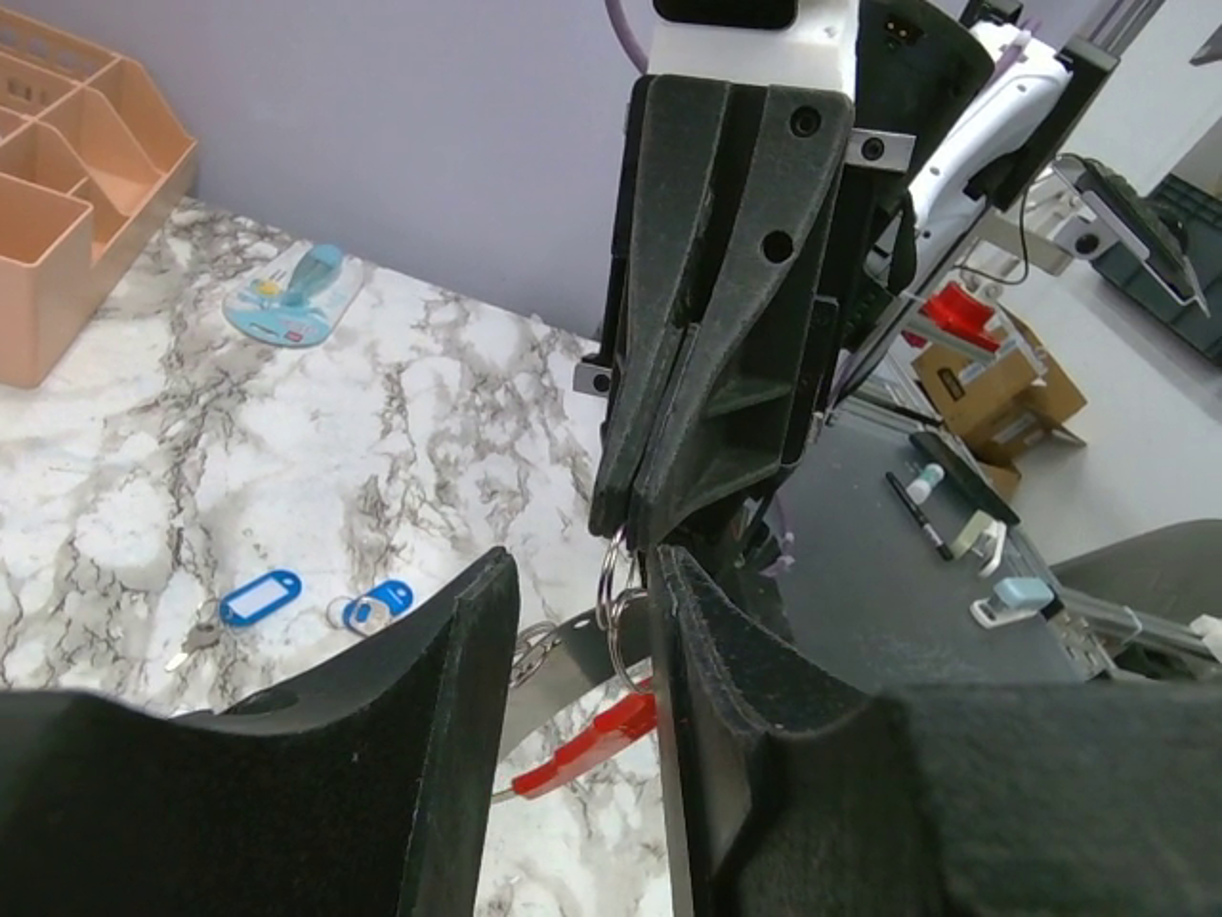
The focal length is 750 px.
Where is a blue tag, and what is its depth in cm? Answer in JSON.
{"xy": [273, 591], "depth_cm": 42.3}
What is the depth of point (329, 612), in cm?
43.2
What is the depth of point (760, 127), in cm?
18.6
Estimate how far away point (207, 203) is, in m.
0.674
